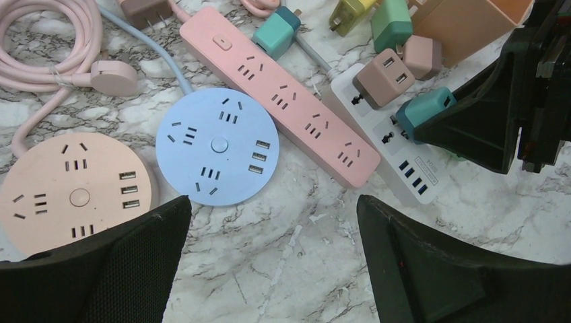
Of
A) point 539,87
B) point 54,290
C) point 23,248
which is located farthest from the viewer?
point 23,248

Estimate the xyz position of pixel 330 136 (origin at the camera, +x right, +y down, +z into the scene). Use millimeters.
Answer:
(41, -28, 284)

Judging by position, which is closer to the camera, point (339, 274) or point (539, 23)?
point (539, 23)

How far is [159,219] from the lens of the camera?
11.1 cm

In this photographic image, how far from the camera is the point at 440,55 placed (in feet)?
1.08

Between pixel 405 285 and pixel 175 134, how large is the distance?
220 millimetres

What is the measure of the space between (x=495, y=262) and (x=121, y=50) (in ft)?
1.09

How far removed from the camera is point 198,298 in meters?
0.26

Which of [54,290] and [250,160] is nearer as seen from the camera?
[54,290]

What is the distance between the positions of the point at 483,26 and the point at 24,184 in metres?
0.44

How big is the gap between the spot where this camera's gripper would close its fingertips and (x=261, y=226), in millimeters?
143

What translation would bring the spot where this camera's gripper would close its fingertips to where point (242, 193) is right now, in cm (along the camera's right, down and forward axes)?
(-3.3, 0.6, 10.7)

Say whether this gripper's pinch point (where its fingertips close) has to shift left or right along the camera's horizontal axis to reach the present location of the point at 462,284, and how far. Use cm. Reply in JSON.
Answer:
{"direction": "right", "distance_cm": 4.5}

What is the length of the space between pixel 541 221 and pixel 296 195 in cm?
31.1

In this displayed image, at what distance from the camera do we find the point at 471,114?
0.21 m

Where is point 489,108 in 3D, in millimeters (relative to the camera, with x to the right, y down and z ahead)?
(140, -39, 201)

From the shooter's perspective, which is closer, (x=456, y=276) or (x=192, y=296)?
(x=456, y=276)

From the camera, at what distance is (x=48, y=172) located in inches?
8.96

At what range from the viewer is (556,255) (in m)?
0.35

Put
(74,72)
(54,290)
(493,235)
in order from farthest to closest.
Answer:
(493,235) > (74,72) > (54,290)

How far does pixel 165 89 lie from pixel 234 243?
0.16m

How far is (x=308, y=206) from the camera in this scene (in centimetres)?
29.7

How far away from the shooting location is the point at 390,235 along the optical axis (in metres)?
0.10

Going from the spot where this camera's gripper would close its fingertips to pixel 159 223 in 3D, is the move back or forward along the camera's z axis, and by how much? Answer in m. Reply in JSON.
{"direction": "back", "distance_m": 0.038}

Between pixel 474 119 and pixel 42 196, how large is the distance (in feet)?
1.10

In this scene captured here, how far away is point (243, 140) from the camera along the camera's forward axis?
0.26m

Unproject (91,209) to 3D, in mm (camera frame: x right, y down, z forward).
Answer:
(-156, 35, 230)
